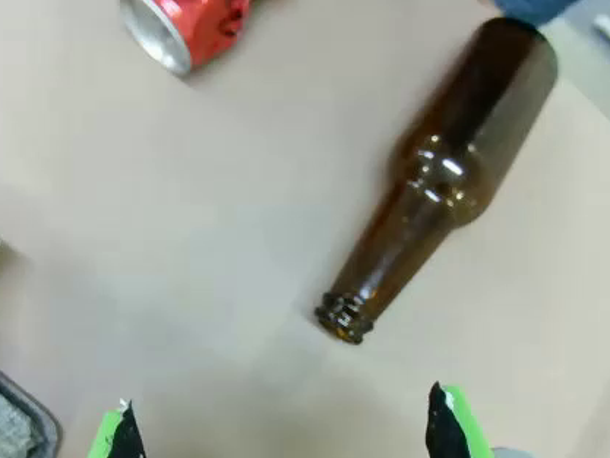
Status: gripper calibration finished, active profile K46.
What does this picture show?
A brown glass bottle lies on a pale surface near a partly visible red can, with green and black gripper tips at the bottom edge.
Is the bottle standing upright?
No, the bottle is lying on its side.
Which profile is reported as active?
K46
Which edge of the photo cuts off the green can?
The can is red; top edge
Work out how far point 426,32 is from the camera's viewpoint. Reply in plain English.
Point 426,32 has a depth from the camera of 0.305 m.
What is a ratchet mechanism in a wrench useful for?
It lets you keep turning a fastener in one direction without repositioning the wrench after each stroke.
